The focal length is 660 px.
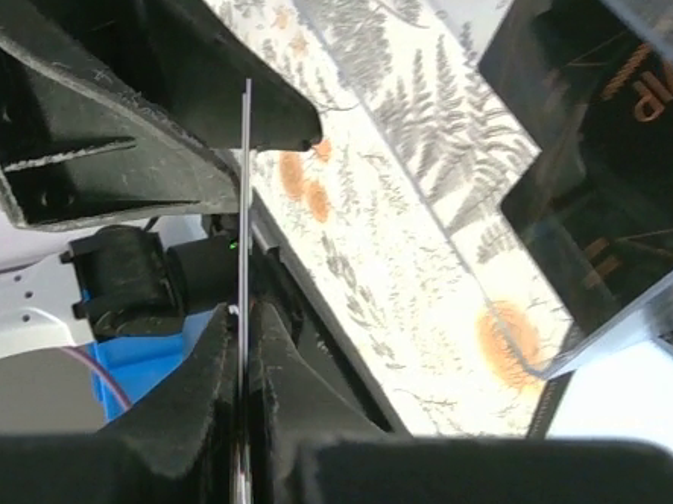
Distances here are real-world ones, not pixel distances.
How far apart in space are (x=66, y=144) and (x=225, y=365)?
126mm

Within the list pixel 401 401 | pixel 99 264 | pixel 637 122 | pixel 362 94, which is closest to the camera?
pixel 637 122

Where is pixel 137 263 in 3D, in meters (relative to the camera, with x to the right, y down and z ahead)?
(-0.157, 0.009, 0.501)

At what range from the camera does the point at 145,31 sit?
21.6 centimetres

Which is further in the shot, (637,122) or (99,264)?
(99,264)

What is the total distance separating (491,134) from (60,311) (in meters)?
0.345

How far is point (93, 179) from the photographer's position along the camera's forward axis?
0.665 feet

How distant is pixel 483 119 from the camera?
0.941ft

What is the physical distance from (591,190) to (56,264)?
41.5 cm

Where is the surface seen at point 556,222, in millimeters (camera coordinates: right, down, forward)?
(66, -9, 210)

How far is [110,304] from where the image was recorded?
1.588ft

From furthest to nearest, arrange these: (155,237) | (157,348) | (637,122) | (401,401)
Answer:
(157,348), (155,237), (401,401), (637,122)

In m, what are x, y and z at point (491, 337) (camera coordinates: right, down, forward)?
(0.070, 0.039, 0.315)

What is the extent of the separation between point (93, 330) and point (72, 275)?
0.151 feet

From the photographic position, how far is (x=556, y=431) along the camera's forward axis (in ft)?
0.924

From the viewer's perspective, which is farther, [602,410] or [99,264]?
[99,264]

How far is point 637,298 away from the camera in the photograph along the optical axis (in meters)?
0.191

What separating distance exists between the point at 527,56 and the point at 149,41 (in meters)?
0.139

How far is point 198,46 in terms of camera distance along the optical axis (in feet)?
0.685

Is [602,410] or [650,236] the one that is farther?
[602,410]

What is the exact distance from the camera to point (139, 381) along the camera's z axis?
2.747 ft

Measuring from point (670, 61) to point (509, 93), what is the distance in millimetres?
100

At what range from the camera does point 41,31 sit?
17.8cm
